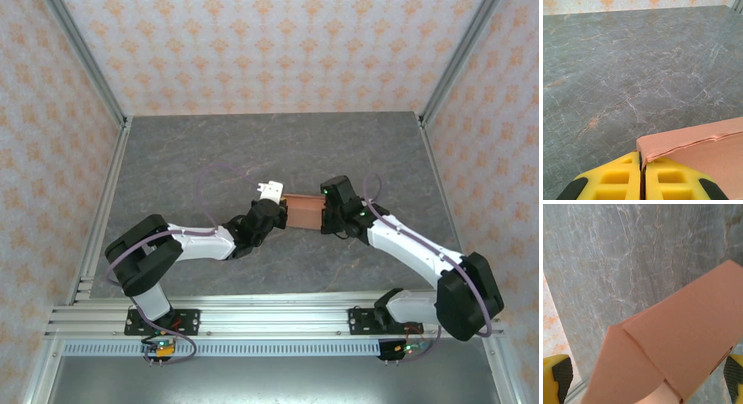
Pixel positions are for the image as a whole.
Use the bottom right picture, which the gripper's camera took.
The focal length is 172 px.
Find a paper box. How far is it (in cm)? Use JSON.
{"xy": [693, 325], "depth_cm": 9.1}
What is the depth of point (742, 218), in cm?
12.6
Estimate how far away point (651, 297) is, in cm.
23.0
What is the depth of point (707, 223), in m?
0.143
